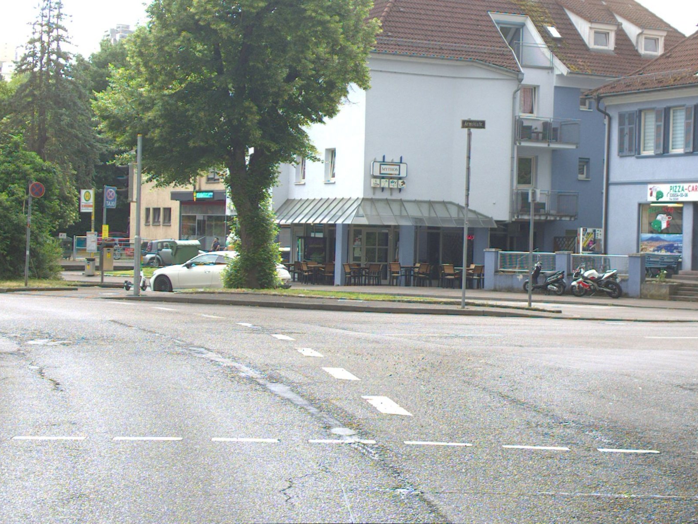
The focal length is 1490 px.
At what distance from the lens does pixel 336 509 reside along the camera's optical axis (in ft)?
27.4

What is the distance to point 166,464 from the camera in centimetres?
977

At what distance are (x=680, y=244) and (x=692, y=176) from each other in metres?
2.41

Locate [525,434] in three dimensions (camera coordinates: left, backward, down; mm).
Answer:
(-1400, -11840, 1352)

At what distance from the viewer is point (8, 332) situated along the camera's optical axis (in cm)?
2222

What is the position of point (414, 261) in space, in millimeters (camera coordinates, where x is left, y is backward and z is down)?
(-2515, -57737, -33)

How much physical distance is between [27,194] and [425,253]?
59.9 feet

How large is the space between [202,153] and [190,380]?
77.5 ft

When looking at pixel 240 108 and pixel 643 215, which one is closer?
pixel 240 108

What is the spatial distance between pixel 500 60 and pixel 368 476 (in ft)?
165

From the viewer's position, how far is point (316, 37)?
35.9 m

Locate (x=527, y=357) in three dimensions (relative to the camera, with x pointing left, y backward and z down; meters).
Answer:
(-2.41, -20.18, 1.28)

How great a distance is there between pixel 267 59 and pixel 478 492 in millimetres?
28453

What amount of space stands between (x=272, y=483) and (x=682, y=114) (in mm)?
45365

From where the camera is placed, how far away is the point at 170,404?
13.0 m

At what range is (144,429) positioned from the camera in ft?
37.4

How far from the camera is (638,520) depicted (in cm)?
820

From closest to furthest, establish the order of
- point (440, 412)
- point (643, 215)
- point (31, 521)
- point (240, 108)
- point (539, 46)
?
point (31, 521)
point (440, 412)
point (240, 108)
point (643, 215)
point (539, 46)

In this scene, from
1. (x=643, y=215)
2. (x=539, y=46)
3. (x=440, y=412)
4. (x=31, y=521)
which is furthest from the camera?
(x=539, y=46)

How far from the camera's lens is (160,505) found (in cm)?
836

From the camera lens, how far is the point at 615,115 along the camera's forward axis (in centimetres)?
6193

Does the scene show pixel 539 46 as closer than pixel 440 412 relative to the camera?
No

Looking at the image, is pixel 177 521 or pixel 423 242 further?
pixel 423 242
